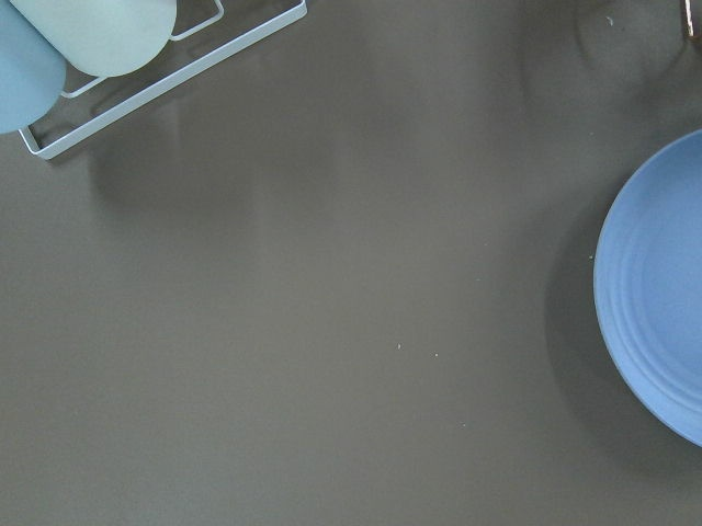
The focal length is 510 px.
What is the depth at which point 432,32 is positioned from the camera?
1.249ft

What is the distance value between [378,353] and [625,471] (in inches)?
7.45

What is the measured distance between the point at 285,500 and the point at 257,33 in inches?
13.33

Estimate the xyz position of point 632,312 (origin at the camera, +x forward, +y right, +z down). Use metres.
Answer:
(0.356, 0.197, 0.033)

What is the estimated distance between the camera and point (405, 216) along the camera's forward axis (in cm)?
37.0

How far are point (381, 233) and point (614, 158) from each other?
0.588 feet

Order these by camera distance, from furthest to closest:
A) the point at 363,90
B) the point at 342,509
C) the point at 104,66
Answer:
the point at 363,90, the point at 342,509, the point at 104,66

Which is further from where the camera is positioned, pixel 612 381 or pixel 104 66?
pixel 612 381

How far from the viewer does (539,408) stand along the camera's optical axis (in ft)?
1.171

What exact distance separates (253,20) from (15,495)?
1.277 feet

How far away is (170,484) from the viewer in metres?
0.359

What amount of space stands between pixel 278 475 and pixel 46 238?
0.796 ft

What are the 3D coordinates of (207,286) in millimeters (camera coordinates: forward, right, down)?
(370, -104, 16)

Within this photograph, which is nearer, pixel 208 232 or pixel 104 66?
pixel 104 66

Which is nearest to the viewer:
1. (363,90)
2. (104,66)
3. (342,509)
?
(104,66)

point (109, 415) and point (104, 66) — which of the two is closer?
point (104, 66)

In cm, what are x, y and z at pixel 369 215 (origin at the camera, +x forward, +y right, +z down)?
(37.1, 1.3, -3.6)

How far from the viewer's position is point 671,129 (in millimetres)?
372

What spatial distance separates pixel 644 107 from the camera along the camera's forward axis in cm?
37.3

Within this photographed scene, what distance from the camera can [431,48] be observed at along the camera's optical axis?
380 millimetres

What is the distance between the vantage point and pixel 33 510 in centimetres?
36.1

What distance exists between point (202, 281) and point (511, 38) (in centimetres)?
29.1

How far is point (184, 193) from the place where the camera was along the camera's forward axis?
37.7cm
